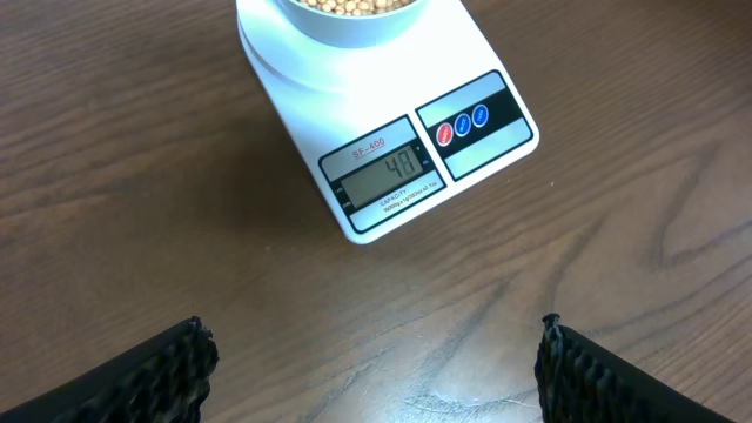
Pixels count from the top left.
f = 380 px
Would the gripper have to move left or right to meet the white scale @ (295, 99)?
Left, no doubt.

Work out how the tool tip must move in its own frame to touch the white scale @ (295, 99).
The gripper should go 5.4 cm left, 2.9 cm up and 18.2 cm forward.

